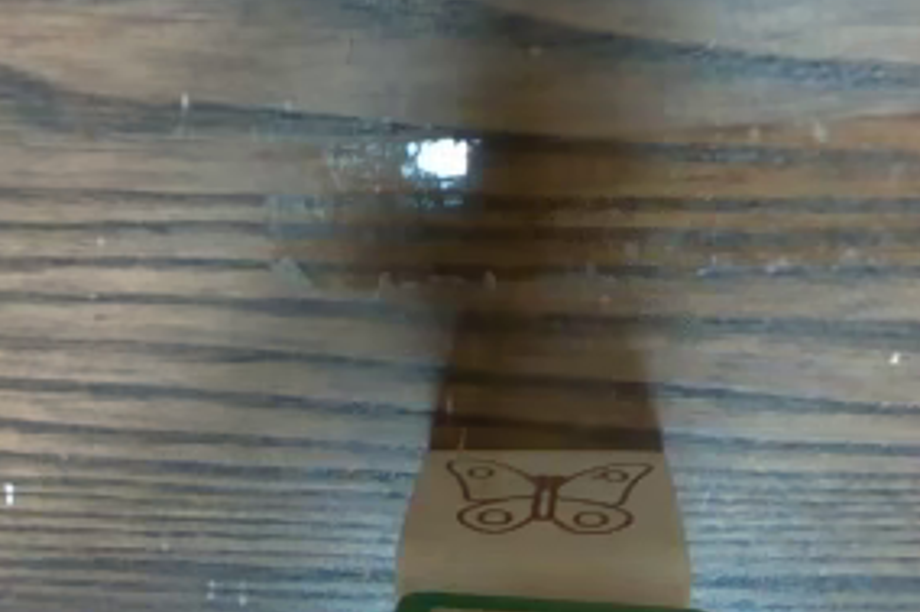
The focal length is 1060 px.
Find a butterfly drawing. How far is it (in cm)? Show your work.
Pixel: (513, 500)
Edge pixels: (464, 495), (630, 495)
Apparent span = 630 - 464 = 166 px
True span ≈ 1.8 cm
Distance = focal length · true span / apparent span = 1060 · 1.8 / 166 = 11.5 cm
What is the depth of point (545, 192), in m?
0.13
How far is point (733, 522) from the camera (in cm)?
13.7
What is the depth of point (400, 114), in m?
0.12
